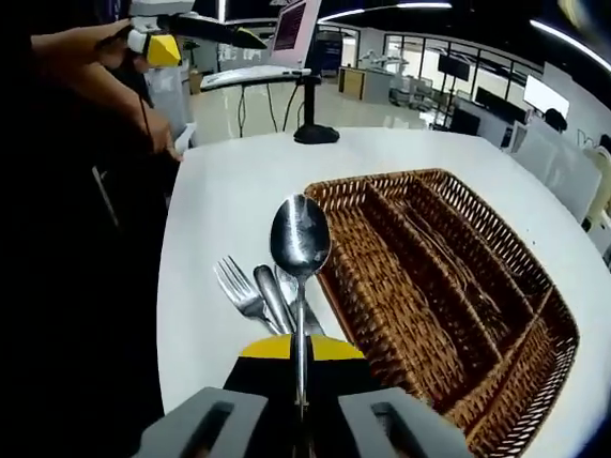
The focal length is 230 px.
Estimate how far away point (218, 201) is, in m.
0.32
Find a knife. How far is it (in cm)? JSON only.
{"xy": [287, 283], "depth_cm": 21.6}
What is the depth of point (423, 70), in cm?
365.8
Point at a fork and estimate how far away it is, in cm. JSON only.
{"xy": [237, 286], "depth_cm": 21.0}
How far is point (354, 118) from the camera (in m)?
3.31
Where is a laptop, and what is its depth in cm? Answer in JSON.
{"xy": [296, 52], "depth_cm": 44.3}
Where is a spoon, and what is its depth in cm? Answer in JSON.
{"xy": [301, 238], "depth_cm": 16.0}
